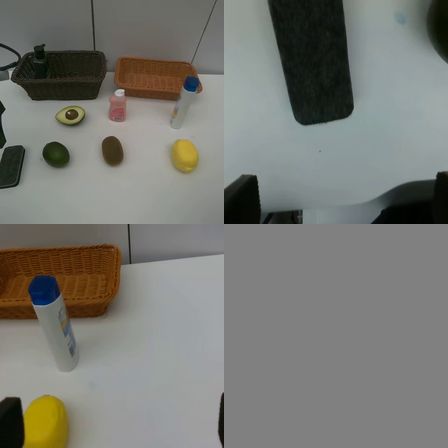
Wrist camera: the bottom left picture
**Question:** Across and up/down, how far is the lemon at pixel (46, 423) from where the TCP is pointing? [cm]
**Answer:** Left by 8.4 cm and down by 16.1 cm

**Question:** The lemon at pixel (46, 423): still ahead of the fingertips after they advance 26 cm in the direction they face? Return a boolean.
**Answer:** False

